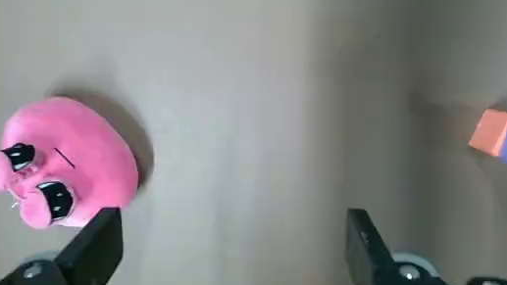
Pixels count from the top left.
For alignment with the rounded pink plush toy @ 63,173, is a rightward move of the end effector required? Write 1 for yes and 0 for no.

0

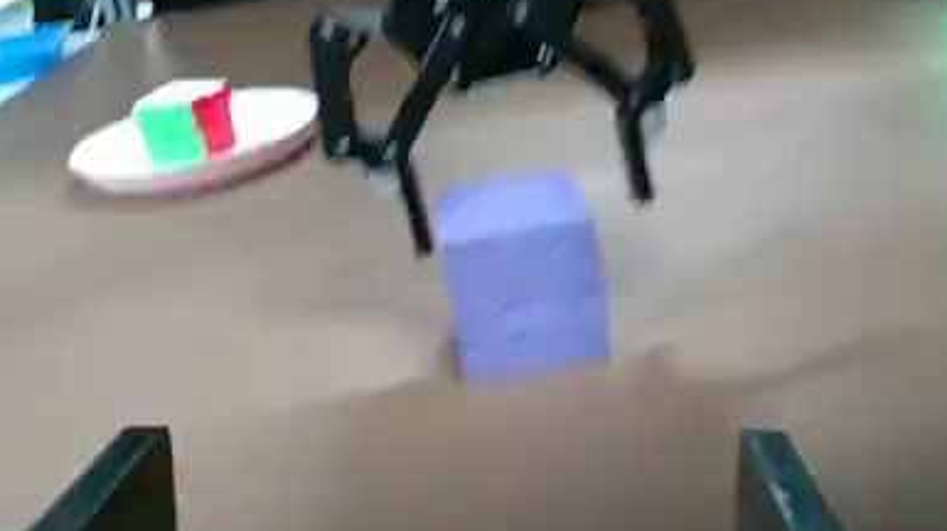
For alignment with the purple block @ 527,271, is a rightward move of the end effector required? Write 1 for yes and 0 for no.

1

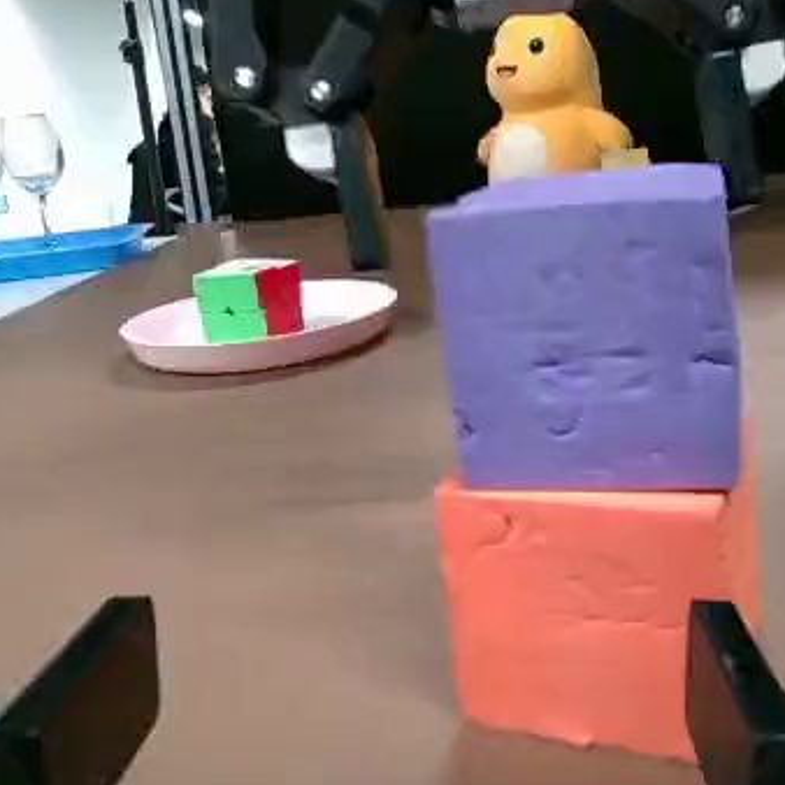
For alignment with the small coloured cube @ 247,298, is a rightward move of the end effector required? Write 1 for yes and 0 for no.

0

